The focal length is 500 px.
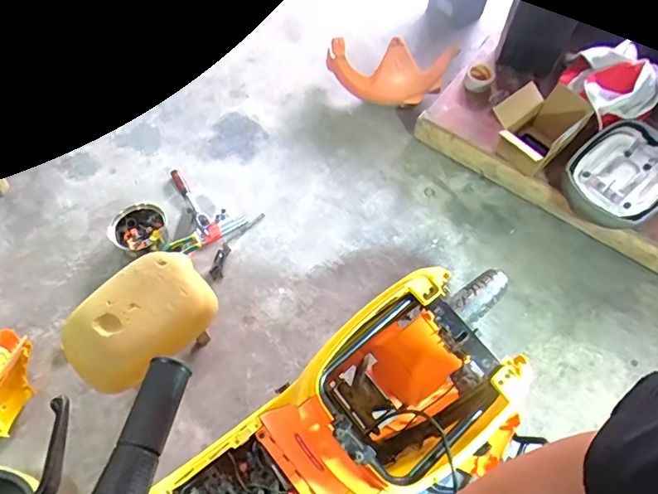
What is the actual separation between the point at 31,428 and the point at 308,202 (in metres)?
0.983

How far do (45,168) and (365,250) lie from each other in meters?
1.077

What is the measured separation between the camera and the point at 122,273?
3.815ft

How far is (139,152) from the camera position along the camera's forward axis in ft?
5.519

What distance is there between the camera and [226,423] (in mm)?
1296

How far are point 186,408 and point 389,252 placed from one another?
0.737 meters

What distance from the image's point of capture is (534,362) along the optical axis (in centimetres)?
144.4

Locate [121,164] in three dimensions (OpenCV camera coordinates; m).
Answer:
(-0.691, -0.274, 1.657)

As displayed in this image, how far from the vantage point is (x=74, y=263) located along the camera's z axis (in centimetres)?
147.7

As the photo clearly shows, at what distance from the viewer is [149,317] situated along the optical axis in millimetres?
1112

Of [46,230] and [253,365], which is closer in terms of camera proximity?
[253,365]

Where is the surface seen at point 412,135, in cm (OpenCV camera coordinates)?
(28.6, -38.3, 171.3)

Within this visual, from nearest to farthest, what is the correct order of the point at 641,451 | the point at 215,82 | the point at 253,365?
the point at 641,451 → the point at 253,365 → the point at 215,82

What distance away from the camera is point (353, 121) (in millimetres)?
1771

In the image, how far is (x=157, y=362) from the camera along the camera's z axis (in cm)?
41.5

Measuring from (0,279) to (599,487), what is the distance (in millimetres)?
1590

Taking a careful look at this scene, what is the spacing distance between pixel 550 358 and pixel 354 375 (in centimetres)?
69.3

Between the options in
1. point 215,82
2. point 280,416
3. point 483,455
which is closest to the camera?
point 280,416

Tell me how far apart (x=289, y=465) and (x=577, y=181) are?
116.0cm

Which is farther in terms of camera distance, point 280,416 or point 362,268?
point 362,268

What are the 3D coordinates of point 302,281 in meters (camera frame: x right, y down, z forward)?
(-0.078, 0.103, 1.492)

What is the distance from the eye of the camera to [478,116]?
5.277 feet
